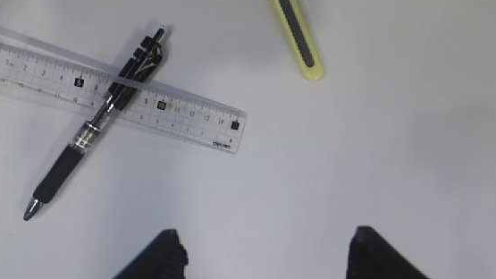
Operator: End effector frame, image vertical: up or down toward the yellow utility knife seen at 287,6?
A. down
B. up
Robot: B.
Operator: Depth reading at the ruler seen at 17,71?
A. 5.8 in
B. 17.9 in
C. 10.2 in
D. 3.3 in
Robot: C.
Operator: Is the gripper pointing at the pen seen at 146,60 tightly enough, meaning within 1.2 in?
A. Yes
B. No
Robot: B.
